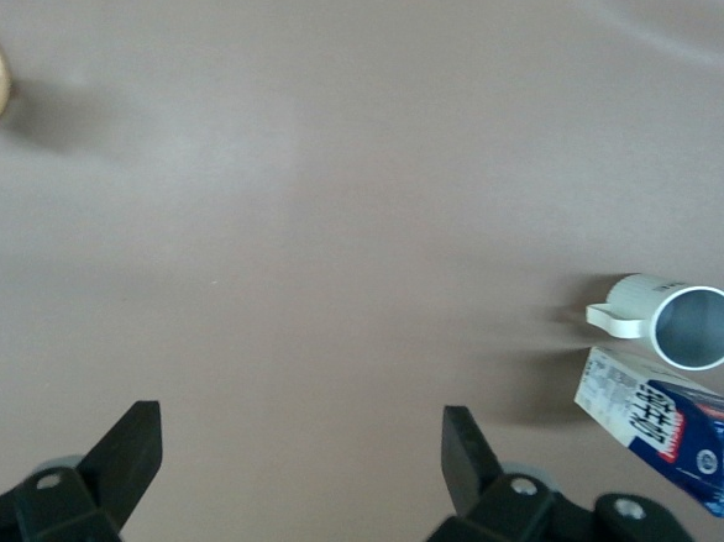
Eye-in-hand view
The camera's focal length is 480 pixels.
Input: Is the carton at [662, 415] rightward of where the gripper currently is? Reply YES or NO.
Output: YES
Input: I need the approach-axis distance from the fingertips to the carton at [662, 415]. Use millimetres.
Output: about 247 mm
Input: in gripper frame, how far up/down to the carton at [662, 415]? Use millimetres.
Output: down 105 mm
